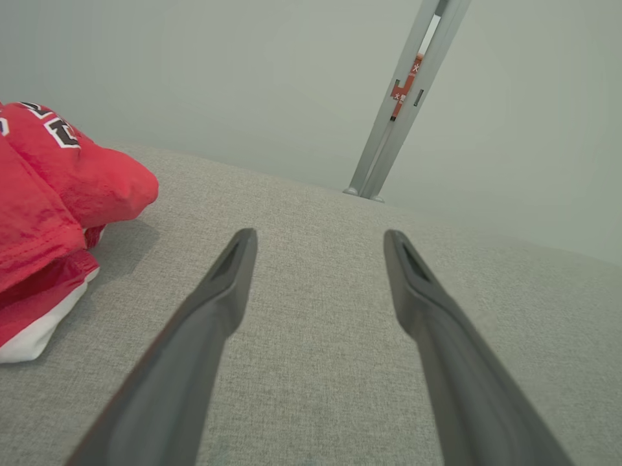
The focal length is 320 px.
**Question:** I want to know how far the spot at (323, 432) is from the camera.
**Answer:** 0.188 metres

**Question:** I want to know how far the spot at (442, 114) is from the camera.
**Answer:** 0.670 metres

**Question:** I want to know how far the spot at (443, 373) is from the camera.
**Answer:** 0.065 metres

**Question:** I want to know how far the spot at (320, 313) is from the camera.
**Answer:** 0.253 metres

